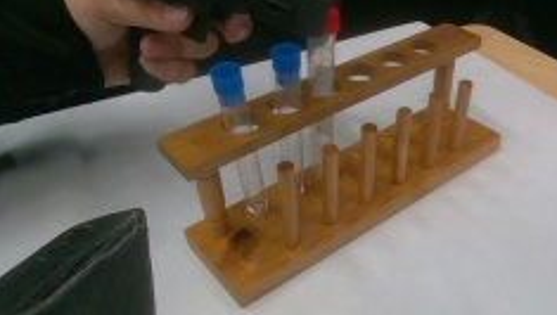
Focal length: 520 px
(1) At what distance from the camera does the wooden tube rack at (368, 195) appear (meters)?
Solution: 0.332
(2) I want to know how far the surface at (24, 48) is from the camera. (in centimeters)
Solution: 33.8
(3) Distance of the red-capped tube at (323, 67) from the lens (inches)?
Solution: 12.2
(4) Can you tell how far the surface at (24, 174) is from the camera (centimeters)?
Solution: 42.9
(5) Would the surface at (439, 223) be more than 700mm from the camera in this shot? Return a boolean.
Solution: false
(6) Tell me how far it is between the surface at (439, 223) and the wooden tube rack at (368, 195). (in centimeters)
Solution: 5.4
